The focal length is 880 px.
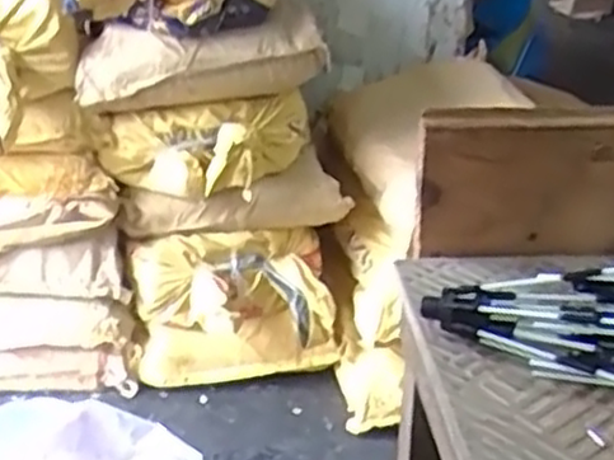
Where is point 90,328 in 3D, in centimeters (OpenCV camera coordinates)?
(-42.1, 19.1, 170.6)

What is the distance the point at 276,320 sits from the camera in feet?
5.957

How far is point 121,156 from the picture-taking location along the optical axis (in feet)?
5.373

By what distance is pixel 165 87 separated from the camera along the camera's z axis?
1.597 metres

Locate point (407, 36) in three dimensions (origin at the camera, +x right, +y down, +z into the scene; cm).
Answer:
(25.8, -49.9, 224.8)

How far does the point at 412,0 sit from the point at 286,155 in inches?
28.50

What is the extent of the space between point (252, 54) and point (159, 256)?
43.6 centimetres

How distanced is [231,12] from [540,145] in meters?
1.083

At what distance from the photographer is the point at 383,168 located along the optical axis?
1.805 meters

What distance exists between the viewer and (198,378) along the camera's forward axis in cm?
175.8

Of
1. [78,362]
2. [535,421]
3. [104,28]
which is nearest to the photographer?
[535,421]

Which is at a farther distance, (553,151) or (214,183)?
(214,183)

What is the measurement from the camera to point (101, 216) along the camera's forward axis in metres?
1.620

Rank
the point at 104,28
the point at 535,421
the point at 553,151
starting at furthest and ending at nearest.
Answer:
the point at 104,28 → the point at 553,151 → the point at 535,421

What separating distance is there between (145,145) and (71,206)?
17.9 cm

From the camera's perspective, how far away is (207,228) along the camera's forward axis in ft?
5.502

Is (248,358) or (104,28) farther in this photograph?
(248,358)

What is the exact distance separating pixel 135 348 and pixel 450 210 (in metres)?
1.302

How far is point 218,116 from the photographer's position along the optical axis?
5.390 ft

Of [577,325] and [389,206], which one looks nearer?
[577,325]

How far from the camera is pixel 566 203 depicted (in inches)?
22.35

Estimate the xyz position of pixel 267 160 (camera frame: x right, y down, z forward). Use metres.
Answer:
(-0.078, -0.137, 1.732)

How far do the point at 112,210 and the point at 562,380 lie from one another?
1.286 m
